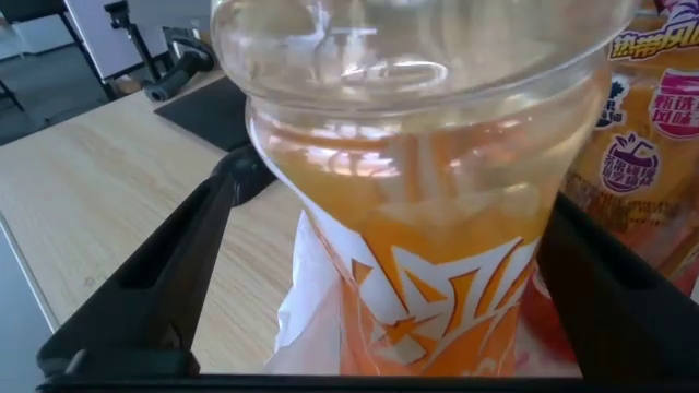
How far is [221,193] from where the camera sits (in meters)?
0.110

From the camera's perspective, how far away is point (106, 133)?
1.664 feet

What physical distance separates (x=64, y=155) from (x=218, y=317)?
1.364ft

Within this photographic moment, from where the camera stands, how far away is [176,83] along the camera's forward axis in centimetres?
58.2

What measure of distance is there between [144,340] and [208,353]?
0.538 feet

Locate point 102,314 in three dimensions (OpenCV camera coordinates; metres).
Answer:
(-0.047, 0.022, 0.067)

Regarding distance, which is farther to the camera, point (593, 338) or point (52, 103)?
point (52, 103)

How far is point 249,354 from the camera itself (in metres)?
0.203

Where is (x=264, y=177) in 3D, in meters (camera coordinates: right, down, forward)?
(-0.075, -0.018, 0.320)

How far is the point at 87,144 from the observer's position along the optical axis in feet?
1.617

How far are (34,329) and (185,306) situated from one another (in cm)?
25.4

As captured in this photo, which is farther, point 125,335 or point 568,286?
point 568,286

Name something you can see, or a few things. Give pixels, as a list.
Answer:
- bottle [425,218]

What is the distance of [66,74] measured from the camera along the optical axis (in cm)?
387.4

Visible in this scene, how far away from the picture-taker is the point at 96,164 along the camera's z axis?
1.439 feet

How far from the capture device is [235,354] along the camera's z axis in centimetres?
20.4

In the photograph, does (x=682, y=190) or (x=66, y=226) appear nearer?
(x=682, y=190)

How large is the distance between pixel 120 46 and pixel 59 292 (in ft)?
2.710
